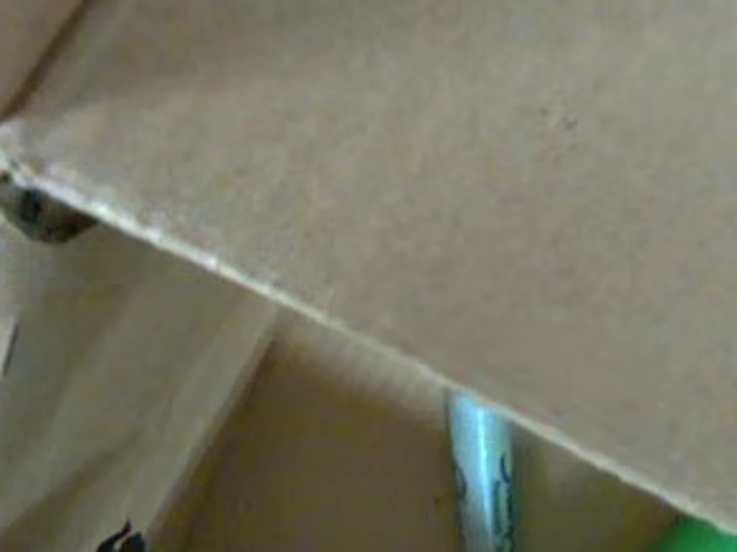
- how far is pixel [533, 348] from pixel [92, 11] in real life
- Around 4.4 cm, point to point.
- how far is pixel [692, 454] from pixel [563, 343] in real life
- Around 1.3 cm, point to point.
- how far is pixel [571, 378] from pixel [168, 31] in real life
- Around 4.2 cm, point to point.
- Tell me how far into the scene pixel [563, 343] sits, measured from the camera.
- Approximately 6.1 cm.
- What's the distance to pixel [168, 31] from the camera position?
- Its depth is about 6.9 cm.
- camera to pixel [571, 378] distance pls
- 6.1 cm, roughly.
